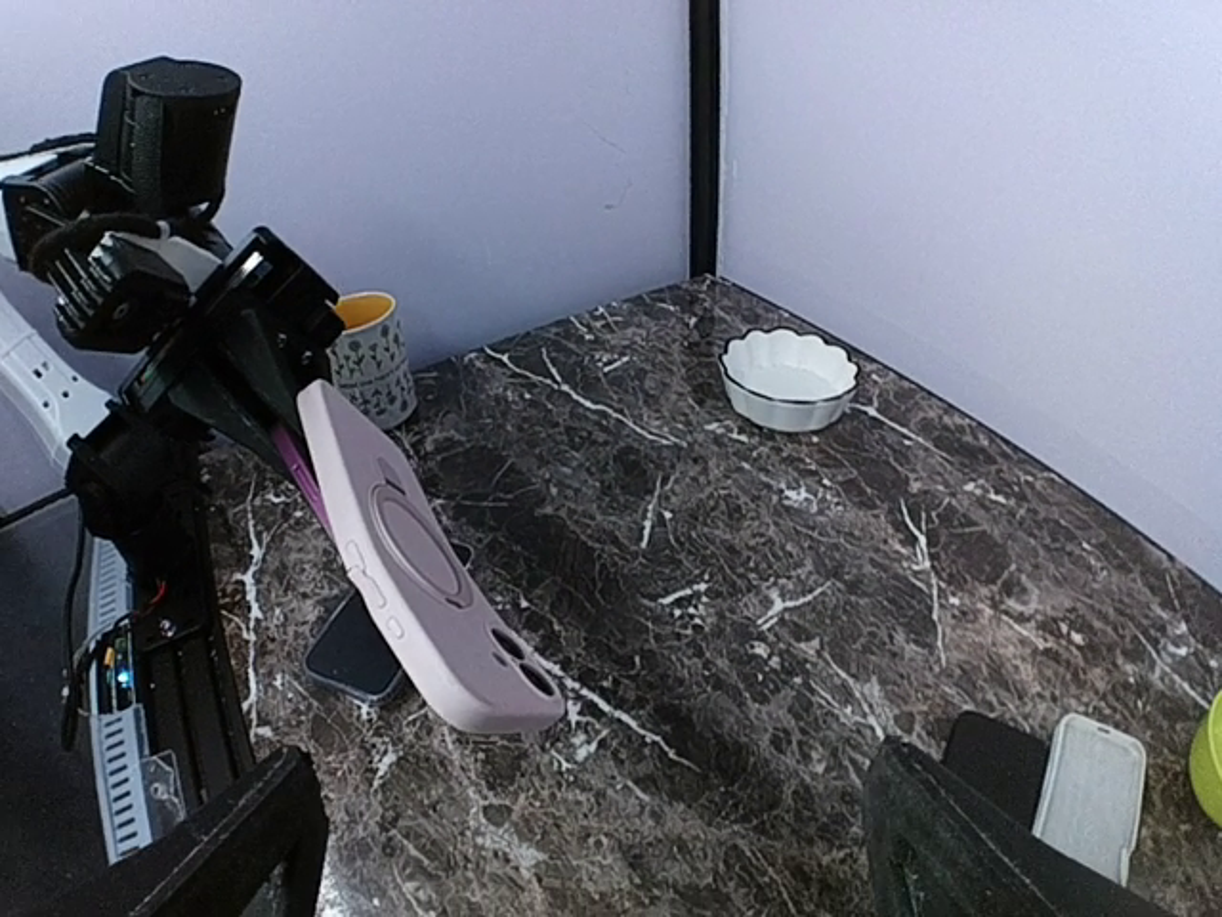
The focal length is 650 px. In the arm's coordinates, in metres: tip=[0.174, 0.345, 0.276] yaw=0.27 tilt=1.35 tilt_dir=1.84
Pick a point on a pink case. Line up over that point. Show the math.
Pink case: at (472, 669)
Going straight down, the gripper lands: below the picture
Offset right in the picture ≈ -0.039 m
Offset up in the picture ≈ 0.067 m
Picture right, in the arm's axes = (cos(yaw), sin(yaw)) = (cos(0.27), sin(0.27)) = (0.964, 0.267)
Picture up, in the arm's axes = (-sin(yaw), cos(yaw)) = (-0.267, 0.964)
Move = offset right × picture right + offset up × picture up = -0.039 × (0.964, 0.267) + 0.067 × (-0.267, 0.964) = (-0.055, 0.054) m
New position = tip + move = (0.174, 0.345) + (-0.055, 0.054) = (0.119, 0.399) m
Distance to move = √((-0.055)² + 0.054²) = 0.077 m
Lined up to begin with (within 0.02 m)? 0.077 ≥ 0.02, so no
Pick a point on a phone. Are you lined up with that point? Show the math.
Phone: at (350, 660)
Going straight down, the gripper lands: below the picture
Offset right in the picture ≈ -0.173 m
Offset up in the picture ≈ 0.197 m
Picture right, in the arm's axes = (cos(yaw), sin(yaw)) = (cos(0.27), sin(0.27)) = (0.964, 0.267)
Picture up, in the arm's axes = (-sin(yaw), cos(yaw)) = (-0.267, 0.964)
Move = offset right × picture right + offset up × picture up = -0.173 × (0.964, 0.267) + 0.197 × (-0.267, 0.964) = (-0.219, 0.144) m
New position = tip + move = (0.174, 0.345) + (-0.219, 0.144) = (-0.045, 0.489) m
Distance to move = √((-0.219)² + 0.144²) = 0.262 m
Lined up (within 0.02 m)? 0.262 ≥ 0.02, so no
